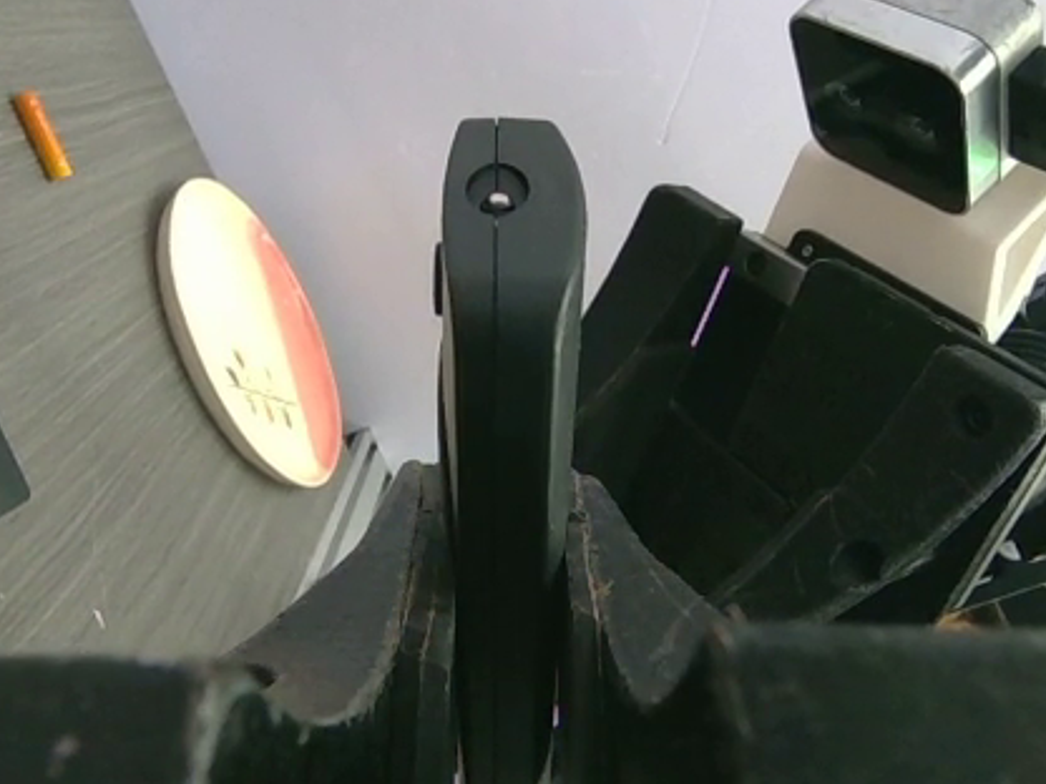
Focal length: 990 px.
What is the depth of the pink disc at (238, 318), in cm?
61.8
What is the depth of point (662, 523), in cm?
23.5
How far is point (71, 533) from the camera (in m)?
0.399
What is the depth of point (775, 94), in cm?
71.7
